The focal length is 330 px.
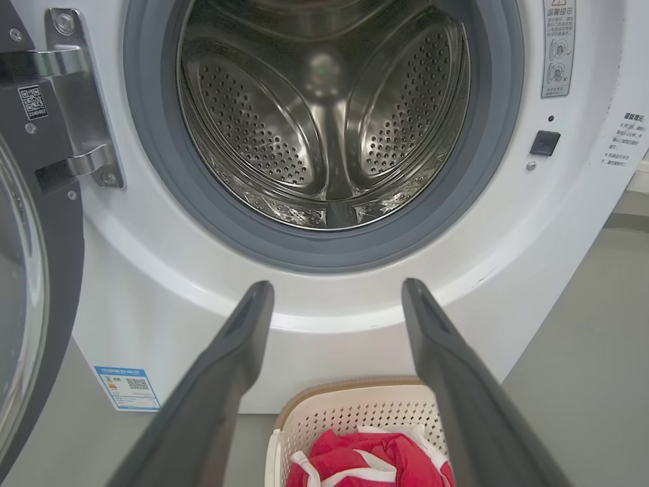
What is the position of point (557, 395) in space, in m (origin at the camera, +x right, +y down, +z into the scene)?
(0.443, 0.290, 0.605)

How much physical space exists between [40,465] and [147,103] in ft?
1.791

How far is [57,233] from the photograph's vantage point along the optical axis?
0.857ft

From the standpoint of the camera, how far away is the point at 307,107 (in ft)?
1.814

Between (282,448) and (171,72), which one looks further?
(282,448)

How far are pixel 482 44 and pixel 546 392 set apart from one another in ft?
2.110

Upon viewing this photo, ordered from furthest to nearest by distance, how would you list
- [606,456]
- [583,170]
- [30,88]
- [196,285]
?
[606,456], [196,285], [583,170], [30,88]

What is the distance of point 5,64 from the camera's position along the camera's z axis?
0.203m

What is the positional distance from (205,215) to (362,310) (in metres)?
0.220

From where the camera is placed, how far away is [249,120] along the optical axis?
550 millimetres

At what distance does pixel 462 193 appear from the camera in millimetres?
331

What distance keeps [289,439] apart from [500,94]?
0.465m

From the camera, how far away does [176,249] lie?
36.6 cm

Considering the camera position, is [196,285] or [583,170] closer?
[583,170]

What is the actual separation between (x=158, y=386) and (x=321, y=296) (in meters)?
0.289

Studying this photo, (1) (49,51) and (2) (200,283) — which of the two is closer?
(1) (49,51)

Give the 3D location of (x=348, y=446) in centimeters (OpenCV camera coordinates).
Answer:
(3.3, 27.7, 45.2)

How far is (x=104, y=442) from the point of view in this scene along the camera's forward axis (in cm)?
50.5

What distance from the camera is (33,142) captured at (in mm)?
229

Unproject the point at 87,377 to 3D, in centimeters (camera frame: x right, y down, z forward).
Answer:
(-41.7, 23.6, 58.8)

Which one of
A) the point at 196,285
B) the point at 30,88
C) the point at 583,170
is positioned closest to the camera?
the point at 30,88

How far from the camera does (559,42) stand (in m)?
0.251

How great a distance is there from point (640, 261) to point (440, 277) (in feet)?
3.541
